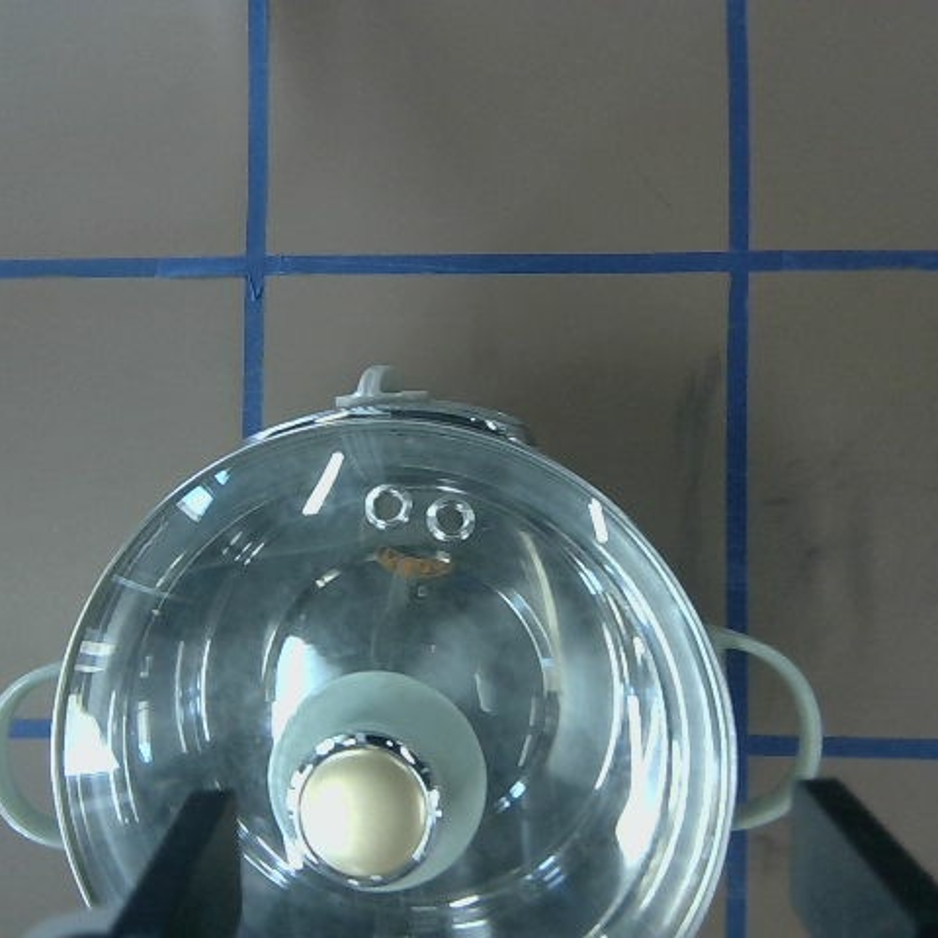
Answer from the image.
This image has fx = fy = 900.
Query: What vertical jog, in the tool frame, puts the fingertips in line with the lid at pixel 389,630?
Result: down by 1.3 inches
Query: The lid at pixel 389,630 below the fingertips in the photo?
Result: no
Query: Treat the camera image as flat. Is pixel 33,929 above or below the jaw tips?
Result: below
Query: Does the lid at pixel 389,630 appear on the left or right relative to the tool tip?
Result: left
